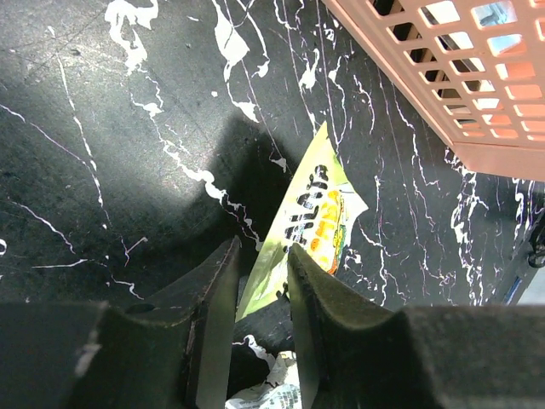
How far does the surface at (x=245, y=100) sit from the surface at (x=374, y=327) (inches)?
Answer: 5.2
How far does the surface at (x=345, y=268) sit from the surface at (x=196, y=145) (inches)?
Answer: 5.5
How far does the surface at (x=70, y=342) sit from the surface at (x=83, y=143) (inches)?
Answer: 4.1
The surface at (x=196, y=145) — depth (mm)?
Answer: 144
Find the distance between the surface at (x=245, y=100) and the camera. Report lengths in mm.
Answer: 153
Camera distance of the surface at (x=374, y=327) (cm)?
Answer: 3.9
